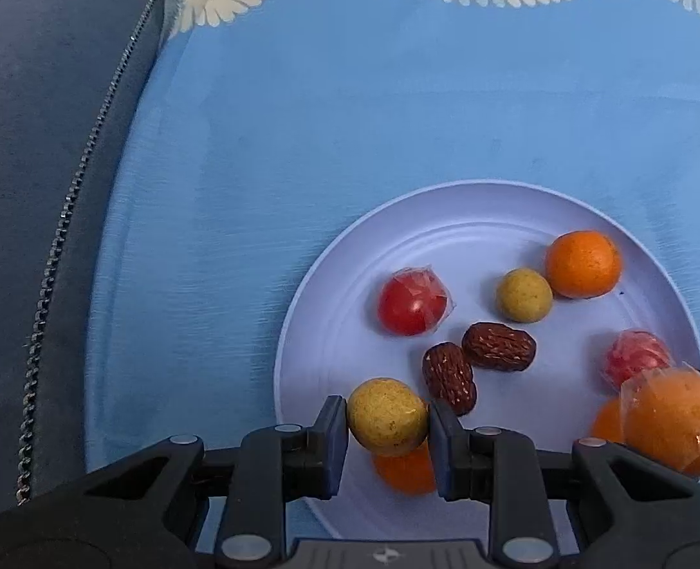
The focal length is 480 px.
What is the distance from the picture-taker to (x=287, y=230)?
26.1 centimetres

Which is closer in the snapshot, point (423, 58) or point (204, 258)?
point (204, 258)

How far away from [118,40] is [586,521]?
38.9 cm

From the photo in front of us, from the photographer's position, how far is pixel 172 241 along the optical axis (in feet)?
0.849

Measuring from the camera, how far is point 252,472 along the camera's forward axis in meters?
0.084

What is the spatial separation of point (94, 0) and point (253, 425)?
0.306 meters

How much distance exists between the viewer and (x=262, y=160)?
28.6 cm

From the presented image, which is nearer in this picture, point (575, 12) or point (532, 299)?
point (532, 299)

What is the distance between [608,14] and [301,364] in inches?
15.42

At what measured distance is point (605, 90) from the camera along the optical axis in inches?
11.48

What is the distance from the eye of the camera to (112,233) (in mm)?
250

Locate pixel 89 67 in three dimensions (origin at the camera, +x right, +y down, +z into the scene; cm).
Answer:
(-17.6, -14.3, 26.1)

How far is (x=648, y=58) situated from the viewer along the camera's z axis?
11.98 inches

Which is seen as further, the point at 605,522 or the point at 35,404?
the point at 35,404

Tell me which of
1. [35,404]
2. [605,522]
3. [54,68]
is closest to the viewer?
[605,522]

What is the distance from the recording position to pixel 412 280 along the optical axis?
0.210m

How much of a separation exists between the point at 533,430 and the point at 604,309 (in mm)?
72

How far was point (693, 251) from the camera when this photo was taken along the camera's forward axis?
232 mm

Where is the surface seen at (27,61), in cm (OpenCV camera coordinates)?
(-18.5, -12.5, 20.3)

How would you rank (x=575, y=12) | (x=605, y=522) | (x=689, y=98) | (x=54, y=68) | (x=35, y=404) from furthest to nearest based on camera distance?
(x=575, y=12) → (x=689, y=98) → (x=54, y=68) → (x=35, y=404) → (x=605, y=522)

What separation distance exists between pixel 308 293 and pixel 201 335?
0.064 m

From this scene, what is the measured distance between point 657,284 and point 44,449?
306 mm

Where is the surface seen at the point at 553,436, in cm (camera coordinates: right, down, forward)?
(9.1, 6.9, 19.4)
